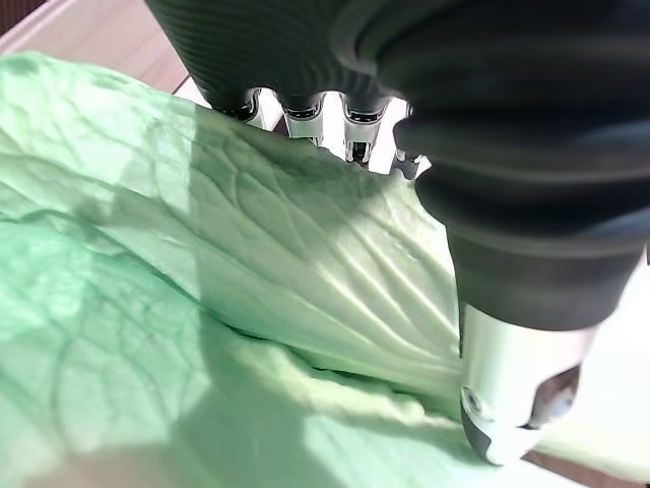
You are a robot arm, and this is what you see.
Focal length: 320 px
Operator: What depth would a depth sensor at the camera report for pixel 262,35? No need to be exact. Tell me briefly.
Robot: Approximately 0.06 metres.
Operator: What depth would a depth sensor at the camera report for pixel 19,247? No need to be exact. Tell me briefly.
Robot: Approximately 0.10 metres.
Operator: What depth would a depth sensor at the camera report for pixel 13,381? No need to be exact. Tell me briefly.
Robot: Approximately 0.09 metres.
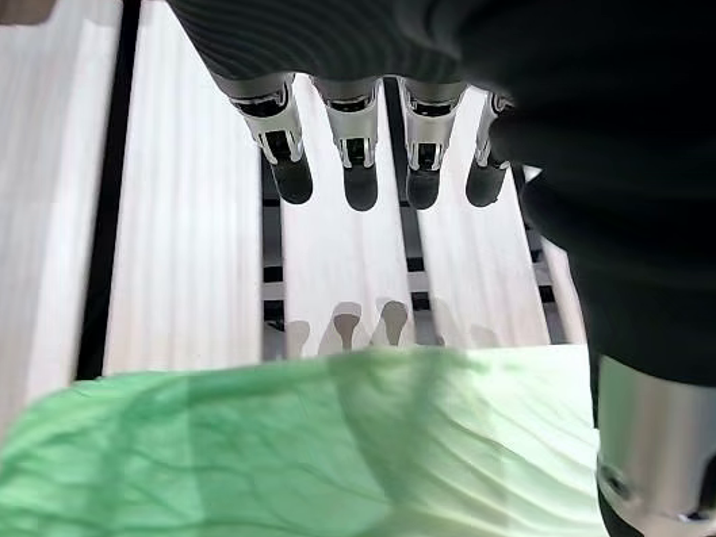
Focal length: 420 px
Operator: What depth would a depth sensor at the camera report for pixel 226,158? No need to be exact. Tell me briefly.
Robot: Approximately 0.24 metres.
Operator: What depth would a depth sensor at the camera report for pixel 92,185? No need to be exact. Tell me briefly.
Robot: Approximately 0.22 metres.
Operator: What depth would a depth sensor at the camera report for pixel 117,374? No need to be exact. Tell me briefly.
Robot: Approximately 0.19 metres.
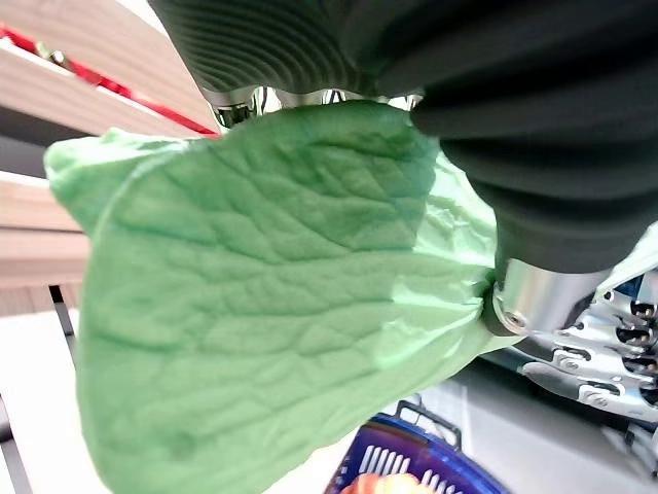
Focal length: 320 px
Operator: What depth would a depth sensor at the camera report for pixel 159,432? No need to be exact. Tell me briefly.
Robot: Approximately 0.07 metres.
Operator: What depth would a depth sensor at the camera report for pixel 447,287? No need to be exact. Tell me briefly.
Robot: Approximately 0.10 metres.
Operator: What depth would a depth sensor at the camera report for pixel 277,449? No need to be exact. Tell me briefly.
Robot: Approximately 0.09 metres.
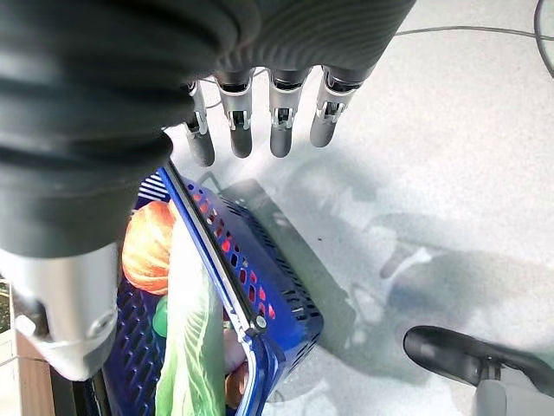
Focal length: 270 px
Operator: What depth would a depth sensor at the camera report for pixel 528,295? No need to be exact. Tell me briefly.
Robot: Approximately 0.44 metres.
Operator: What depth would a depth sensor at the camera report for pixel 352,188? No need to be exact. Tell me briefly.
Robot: Approximately 0.62 metres.
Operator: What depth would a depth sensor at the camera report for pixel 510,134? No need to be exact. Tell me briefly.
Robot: Approximately 0.49 metres.
